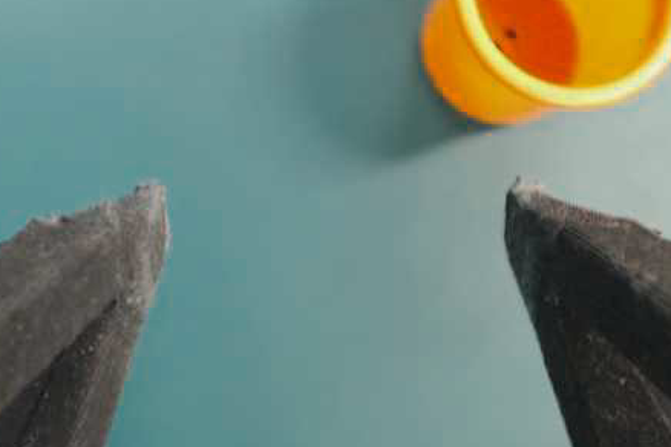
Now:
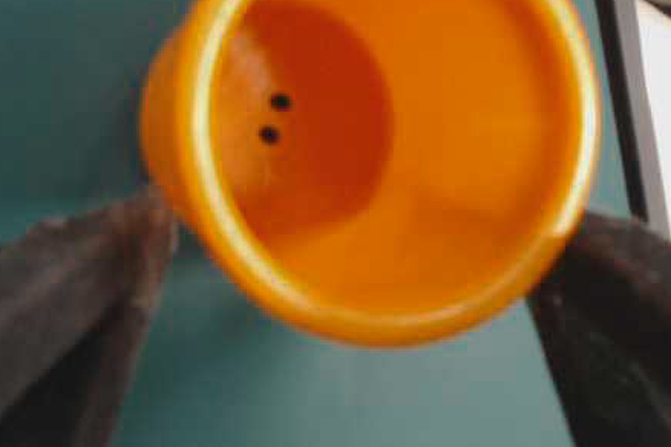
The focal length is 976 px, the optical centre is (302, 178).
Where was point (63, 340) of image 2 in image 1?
on the gripper
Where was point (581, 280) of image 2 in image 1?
on the gripper
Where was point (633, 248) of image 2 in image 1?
on the gripper
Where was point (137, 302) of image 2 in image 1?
on the gripper
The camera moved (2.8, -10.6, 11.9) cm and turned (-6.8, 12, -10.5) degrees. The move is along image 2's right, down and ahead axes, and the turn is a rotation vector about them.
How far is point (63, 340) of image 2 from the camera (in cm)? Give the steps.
In image 1: it moves with the camera, so can't triangulate
Estimated depth ≈ 11.9 cm
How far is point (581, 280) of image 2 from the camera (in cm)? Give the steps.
In image 1: it moves with the camera, so can't triangulate
Estimated depth ≈ 13.0 cm
